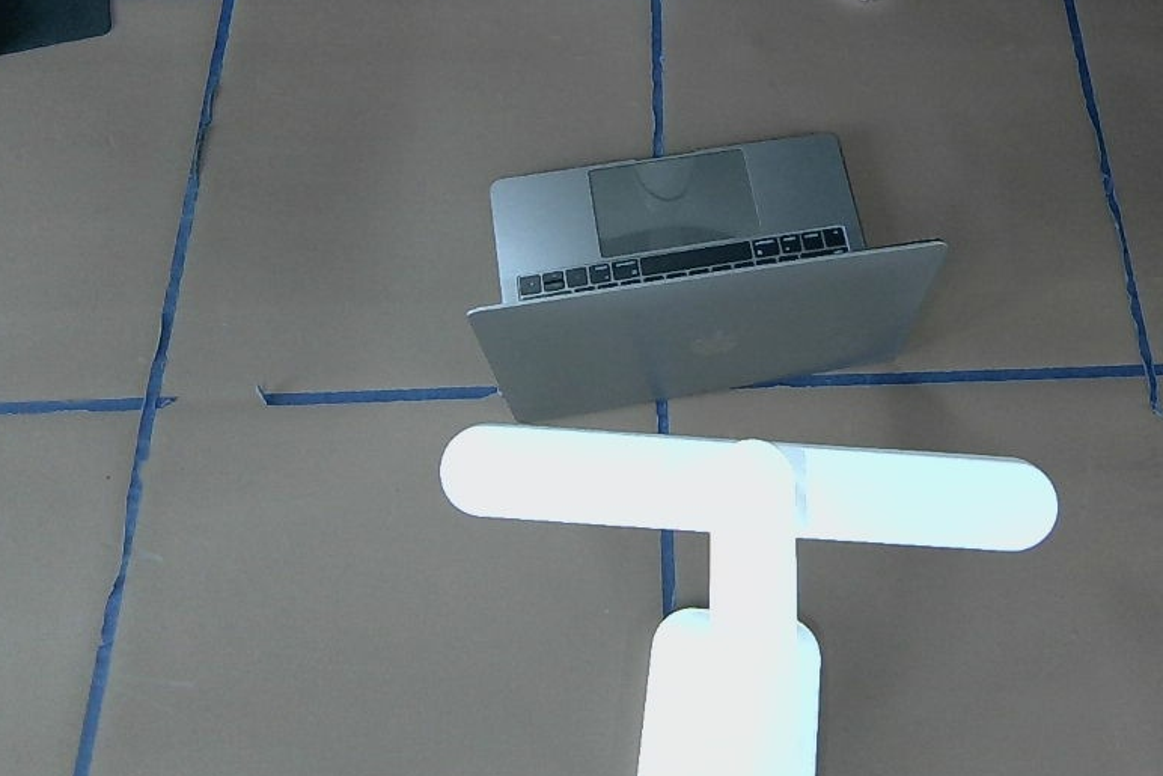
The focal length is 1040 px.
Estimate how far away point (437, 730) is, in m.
0.728
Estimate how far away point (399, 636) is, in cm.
75.1
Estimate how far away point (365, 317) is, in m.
0.849
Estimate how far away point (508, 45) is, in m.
0.964
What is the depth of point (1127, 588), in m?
0.786
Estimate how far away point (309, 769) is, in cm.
71.3
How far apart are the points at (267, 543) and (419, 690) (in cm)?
16.1
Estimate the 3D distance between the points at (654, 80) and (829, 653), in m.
0.514
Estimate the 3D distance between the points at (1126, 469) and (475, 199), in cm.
57.9
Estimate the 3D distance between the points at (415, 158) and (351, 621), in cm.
38.7
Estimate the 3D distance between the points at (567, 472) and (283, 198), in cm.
54.5
